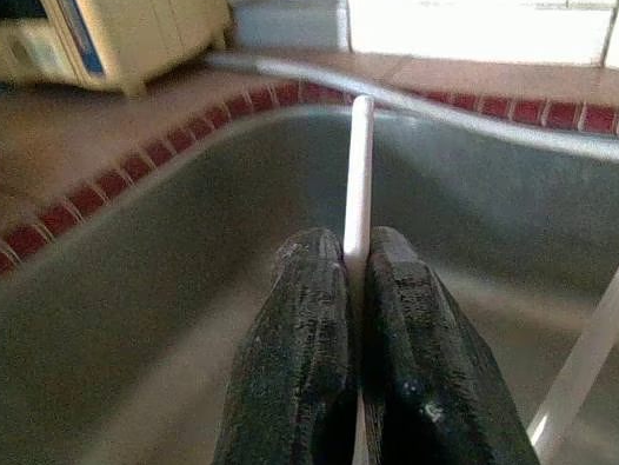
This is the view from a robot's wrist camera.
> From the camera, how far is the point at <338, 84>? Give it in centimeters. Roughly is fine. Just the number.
34
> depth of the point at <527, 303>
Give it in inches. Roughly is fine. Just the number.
13
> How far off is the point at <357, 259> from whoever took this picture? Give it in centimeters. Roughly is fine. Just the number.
8
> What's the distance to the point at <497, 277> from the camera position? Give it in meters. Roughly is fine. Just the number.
0.34
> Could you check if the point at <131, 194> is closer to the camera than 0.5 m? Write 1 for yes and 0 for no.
1
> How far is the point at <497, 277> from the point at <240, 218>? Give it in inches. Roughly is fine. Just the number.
8
